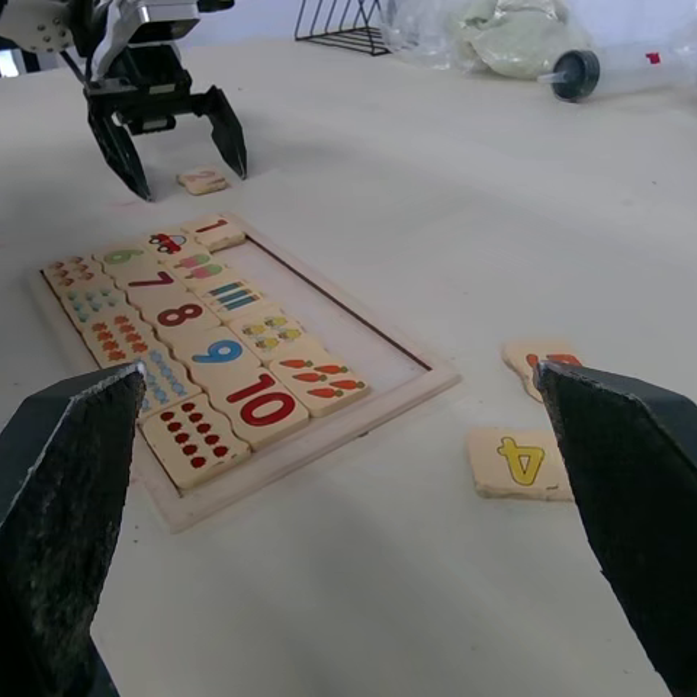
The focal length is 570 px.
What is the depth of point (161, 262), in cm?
31.6
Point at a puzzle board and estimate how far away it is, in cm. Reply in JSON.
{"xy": [301, 337], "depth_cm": 25.4}
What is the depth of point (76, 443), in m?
0.073
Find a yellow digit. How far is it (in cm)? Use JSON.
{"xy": [523, 458], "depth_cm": 19.5}
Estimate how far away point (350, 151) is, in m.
0.463
